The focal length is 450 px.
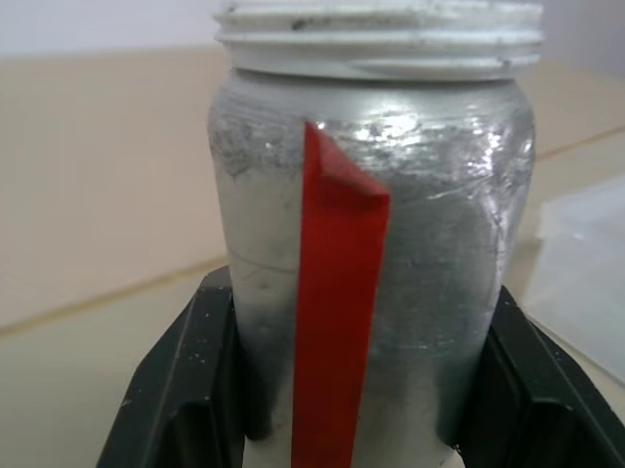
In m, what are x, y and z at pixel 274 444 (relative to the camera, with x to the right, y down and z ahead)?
(-0.006, 0.034, 0.071)

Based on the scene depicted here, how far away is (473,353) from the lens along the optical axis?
6.5cm

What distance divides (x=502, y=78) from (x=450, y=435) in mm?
55

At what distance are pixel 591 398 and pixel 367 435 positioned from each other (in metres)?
0.032

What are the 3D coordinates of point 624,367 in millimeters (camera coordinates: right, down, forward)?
(104, 45, 149)

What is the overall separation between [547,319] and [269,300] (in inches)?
5.74

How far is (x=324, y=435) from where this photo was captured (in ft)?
0.211

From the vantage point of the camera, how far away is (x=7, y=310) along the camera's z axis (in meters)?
0.151

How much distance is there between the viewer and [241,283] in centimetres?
6.3

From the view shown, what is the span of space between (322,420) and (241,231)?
0.030m

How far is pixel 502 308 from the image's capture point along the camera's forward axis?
7.4 cm

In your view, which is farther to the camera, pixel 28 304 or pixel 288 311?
pixel 28 304

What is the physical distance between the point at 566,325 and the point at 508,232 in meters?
0.126

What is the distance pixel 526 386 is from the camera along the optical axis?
0.196 ft

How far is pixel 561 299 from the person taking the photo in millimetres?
163

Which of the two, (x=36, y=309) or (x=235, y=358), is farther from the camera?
(x=36, y=309)

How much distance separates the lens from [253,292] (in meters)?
0.062

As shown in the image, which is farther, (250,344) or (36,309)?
(36,309)

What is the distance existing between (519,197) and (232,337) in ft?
0.150

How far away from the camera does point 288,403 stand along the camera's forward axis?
2.60 inches

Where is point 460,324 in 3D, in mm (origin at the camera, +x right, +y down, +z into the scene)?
(20, 12, 61)
